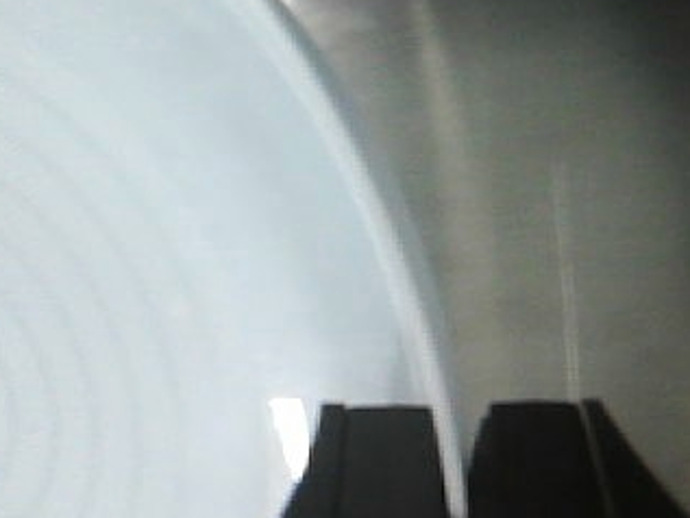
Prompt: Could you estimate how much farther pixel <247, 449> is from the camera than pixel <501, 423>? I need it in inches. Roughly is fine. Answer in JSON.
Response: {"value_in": 2}

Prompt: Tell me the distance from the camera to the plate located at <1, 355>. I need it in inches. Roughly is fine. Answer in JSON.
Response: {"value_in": 7}

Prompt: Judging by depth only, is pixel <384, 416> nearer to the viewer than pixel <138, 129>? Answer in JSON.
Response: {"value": true}

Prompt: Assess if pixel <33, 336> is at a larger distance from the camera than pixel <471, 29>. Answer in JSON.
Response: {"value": false}

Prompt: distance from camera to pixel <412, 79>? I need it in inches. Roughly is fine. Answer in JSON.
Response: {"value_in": 9}

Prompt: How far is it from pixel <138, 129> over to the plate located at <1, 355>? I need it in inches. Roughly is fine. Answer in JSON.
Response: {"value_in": 2}

